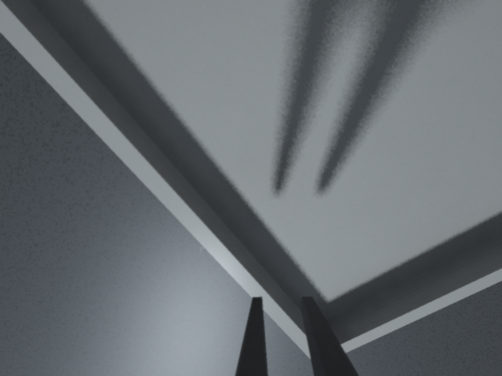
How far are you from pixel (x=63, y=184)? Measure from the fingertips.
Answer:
0.118 meters.
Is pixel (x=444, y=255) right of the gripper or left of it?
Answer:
Right.
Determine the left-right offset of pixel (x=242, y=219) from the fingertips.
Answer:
Left: 0.017 meters.
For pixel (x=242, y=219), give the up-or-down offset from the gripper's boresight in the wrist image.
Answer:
Up: 0.022 meters.
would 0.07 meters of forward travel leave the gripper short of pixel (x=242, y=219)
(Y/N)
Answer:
N.
